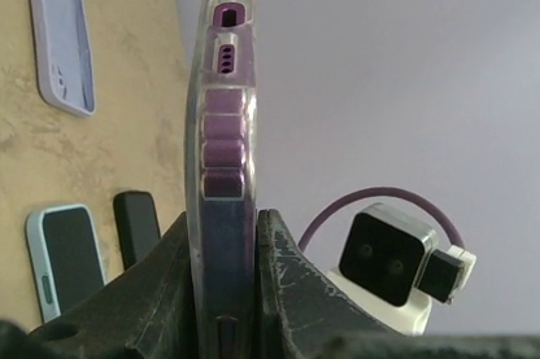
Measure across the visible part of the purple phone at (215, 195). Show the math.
Real size ≈ 1.1 cm
Endpoints: (187, 196), (253, 195)
Apparent size = √((253 - 187)² + (196 - 195)²) = 66 px
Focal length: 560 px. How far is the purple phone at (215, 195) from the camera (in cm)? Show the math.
Distance = focal length · real size / apparent size = 560 · 1.1 / 66 = 9.3 cm
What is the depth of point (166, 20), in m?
0.832
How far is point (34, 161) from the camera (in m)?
0.406
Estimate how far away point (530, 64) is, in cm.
79.2
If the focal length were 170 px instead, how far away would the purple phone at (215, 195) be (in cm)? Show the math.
Distance = focal length · real size / apparent size = 170 · 1.1 / 66 = 2.8 cm
